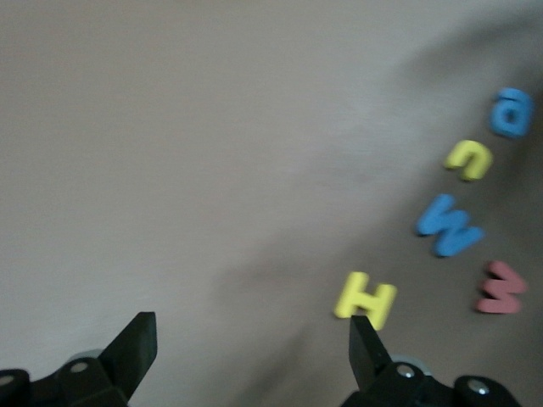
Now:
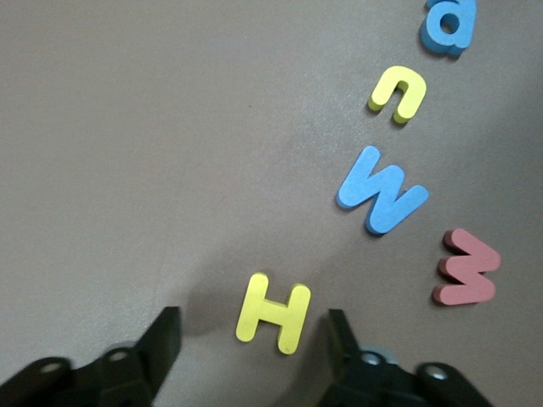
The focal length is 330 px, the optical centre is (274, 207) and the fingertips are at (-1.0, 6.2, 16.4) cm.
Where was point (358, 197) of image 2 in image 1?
[433, 229]
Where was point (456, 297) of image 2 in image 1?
[490, 307]
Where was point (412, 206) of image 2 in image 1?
[471, 240]
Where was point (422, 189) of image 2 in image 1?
[480, 230]
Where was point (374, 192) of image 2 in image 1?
[445, 227]
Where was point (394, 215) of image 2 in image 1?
[457, 245]
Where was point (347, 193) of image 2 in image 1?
[424, 225]
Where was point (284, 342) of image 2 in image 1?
[373, 322]
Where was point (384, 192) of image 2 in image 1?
[452, 228]
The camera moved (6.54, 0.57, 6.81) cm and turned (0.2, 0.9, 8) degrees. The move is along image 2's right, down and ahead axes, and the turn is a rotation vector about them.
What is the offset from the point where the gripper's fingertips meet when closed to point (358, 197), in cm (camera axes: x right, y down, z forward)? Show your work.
Match in image 1: (433, 229)
Lens distortion: small
Corrected for the turn = (433, 229) rotated by (-0.2, -0.9, -8) degrees = (428, 208)
Parallax in x = 428 - 358 = 70 px
Pixels from centre = 428 - 274 = 154 px
Depth = (focal length * move right - pixels from centre * move ahead) / parallax = (330 * 6.54 - 154 * 6.81) / 70 = (2158.2 - 1048.74) / 70 = 1109.46 / 70 = 15.8 cm
Right of the camera = (x - centre x) * depth / focal length = (358 - 274) * 15.8 / 330 = 4.0 cm
Down from the camera = (y - centre y) * depth / focal length = (197 - 207) * 15.8 / 330 = -0.5 cm
Offset = (right, down, depth) - fingertips = (4.0, -0.5, 15.8) - (-1.0, 6.2, 16.4) = (5.0, -6.7, -0.6) cm
Between the fingers? no
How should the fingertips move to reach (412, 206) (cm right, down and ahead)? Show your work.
Match in image 1: (471, 240)
Lens distortion: small
Corrected for the turn = (471, 240) rotated by (-0.2, -0.9, -8) degrees = (467, 214)
Parallax in x = 467 - 412 = 55 px
Pixels from centre = 467 - 274 = 193 px
Depth = (focal length * move right - pixels from centre * move ahead) / parallax = (330 * 6.54 - 193 * 6.81) / 55 = (2158.2 - 1314.33) / 55 = 843.87 / 55 = 15.3 cm
Right of the camera = (x - centre x) * depth / focal length = (412 - 274) * 15.3 / 330 = 6.4 cm
Down from the camera = (y - centre y) * depth / focal length = (206 - 207) * 15.3 / 330 = 0.0 cm
Offset = (right, down, depth) - fingertips = (6.4, 0.0, 15.3) - (-1.0, 6.2, 16.4) = (7.4, -6.2, -1.1) cm
Between the fingers? no
